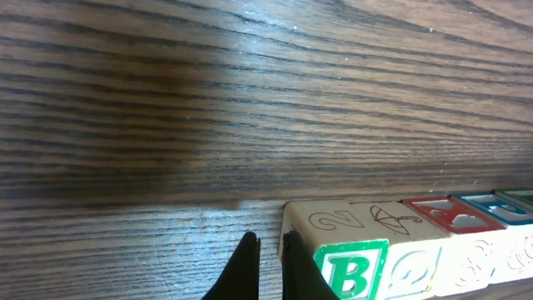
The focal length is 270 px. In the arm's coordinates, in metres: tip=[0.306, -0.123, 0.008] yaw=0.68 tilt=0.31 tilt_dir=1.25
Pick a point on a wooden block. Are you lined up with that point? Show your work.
Wooden block: at (346, 249)
Spot straight below the gripper: (253, 219)
Offset right in the picture: about 0.026 m
Offset up in the picture: about 0.002 m
Picture right, in the arm's axes = (cos(yaw), sin(yaw)) = (cos(0.68), sin(0.68)) = (0.778, 0.629)
Picture up, in the arm's axes = (-sin(yaw), cos(yaw)) = (-0.629, 0.778)
Move = offset right * picture right + offset up * picture up = 0.026 * (0.778, 0.629) + 0.002 * (-0.629, 0.778) = (0.019, 0.018) m
Target = tip + move = (0.306, -0.123) + (0.019, 0.018) = (0.325, -0.105) m
Distance to move = sqrt(0.019^2 + 0.018^2) = 0.026 m
Lined up (within 0.02 m)? 0.026 >= 0.02, so no
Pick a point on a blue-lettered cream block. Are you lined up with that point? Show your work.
Blue-lettered cream block: at (511, 212)
Spot straight below the gripper: (253, 219)
Offset right in the picture: about 0.118 m
Offset up in the picture: about -0.002 m
Picture right, in the arm's axes = (cos(yaw), sin(yaw)) = (cos(0.68), sin(0.68)) = (0.778, 0.629)
Picture up, in the arm's axes = (-sin(yaw), cos(yaw)) = (-0.629, 0.778)
Move = offset right * picture right + offset up * picture up = 0.118 * (0.778, 0.629) + (-0.002) * (-0.629, 0.778) = (0.093, 0.073) m
Target = tip + move = (0.306, -0.123) + (0.093, 0.073) = (0.399, -0.050) m
Distance to move = sqrt(0.093^2 + 0.073^2) = 0.118 m
Lined up (within 0.02 m)? 0.118 >= 0.02, so no
